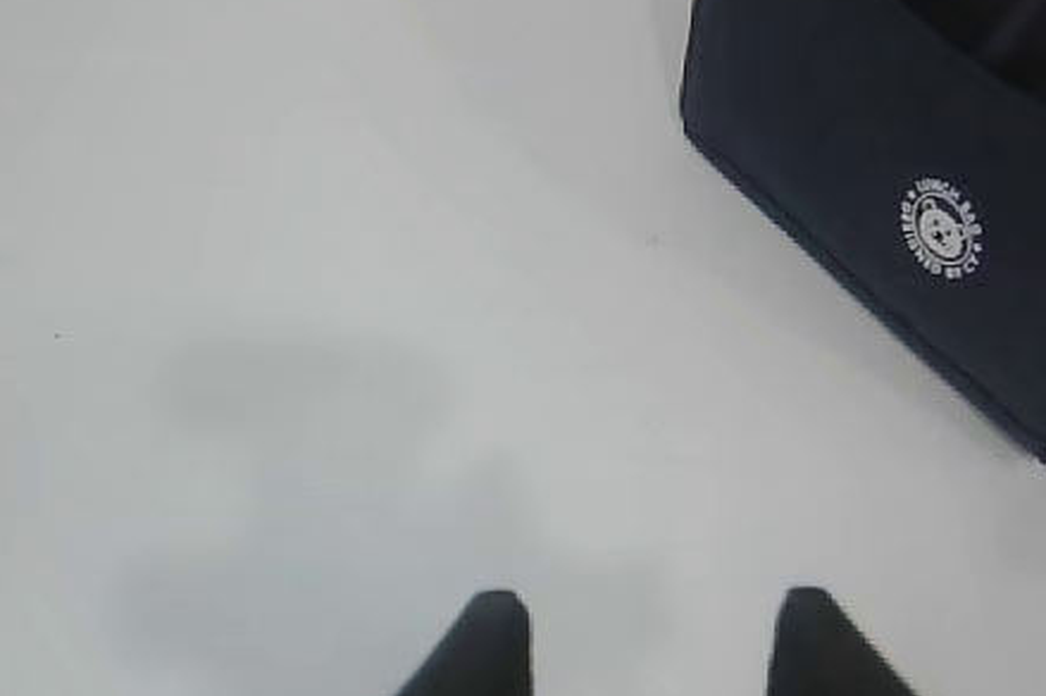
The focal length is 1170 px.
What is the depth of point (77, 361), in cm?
33.7
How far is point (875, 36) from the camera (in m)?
0.283
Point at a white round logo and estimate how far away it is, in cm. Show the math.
Position in the image: (942, 230)
Opposite edges: (918, 181), (964, 275)
Size in the image = √((964 − 918)² + (275 − 181)²) = 105 px
Real size ≈ 2.7 cm
Distance from the camera = focal length × real size / size in the image = 1170 × 2.7 / 105 = 30.1 cm
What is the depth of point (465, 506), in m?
0.309
